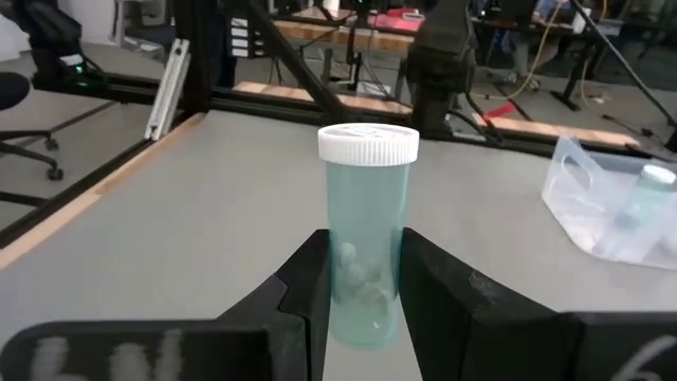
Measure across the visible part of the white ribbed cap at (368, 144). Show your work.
Real size ≈ 2.5 cm
Edges: (318, 144), (418, 144)
Size in the image = 418 − 318 = 100 px
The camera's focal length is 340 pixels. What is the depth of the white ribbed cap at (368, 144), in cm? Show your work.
Distance from the camera = focal length × real size / size in the image = 340 × 2.5 / 100 = 8.5 cm
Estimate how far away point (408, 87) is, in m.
0.514
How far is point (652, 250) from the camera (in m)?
0.312
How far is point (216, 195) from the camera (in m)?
0.354
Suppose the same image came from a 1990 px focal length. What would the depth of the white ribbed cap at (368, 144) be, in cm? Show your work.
Distance from the camera = focal length × real size / size in the image = 1990 × 2.5 / 100 = 49.8 cm
